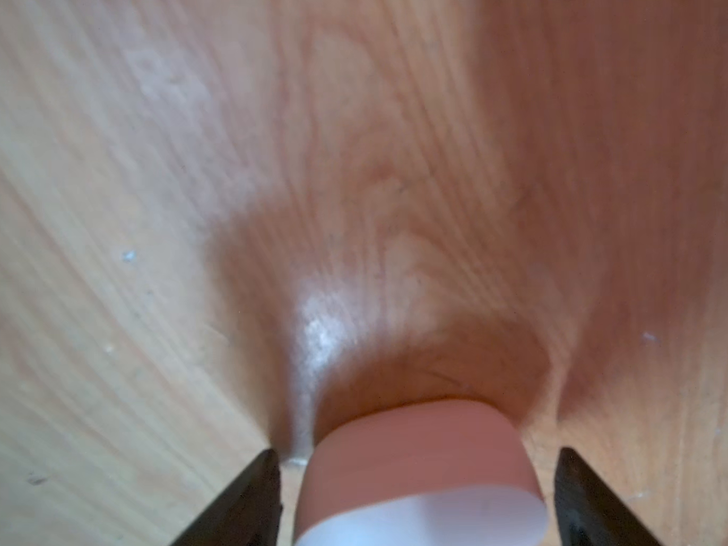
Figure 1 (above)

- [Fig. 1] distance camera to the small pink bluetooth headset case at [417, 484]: 2.8 in
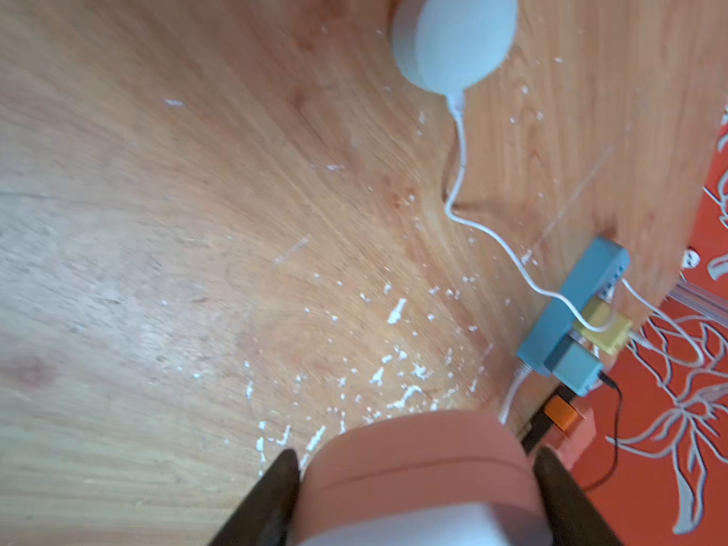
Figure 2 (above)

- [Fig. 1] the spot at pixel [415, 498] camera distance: 2.8 in
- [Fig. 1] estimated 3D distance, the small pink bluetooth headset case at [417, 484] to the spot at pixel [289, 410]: 1.5 in
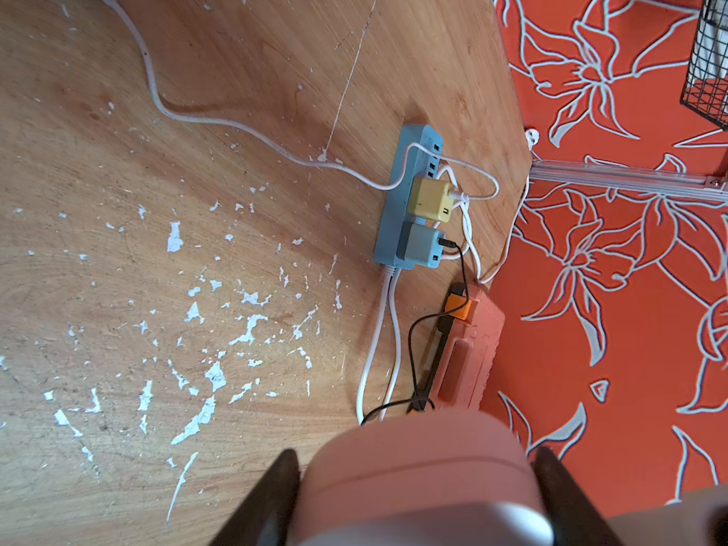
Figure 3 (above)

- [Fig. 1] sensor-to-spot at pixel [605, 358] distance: 3.4 in
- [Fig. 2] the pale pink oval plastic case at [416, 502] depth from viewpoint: 2.6 in
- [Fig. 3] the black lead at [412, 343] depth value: 21.4 in
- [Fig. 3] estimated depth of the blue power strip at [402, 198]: 15.9 in
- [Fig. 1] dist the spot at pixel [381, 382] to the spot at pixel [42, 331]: 2.8 in
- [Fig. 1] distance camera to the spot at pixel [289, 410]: 3.7 in
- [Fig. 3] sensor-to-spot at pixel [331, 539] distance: 2.7 in
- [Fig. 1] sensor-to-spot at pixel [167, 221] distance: 2.8 in
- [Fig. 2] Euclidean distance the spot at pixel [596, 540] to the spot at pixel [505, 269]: 10.0 in
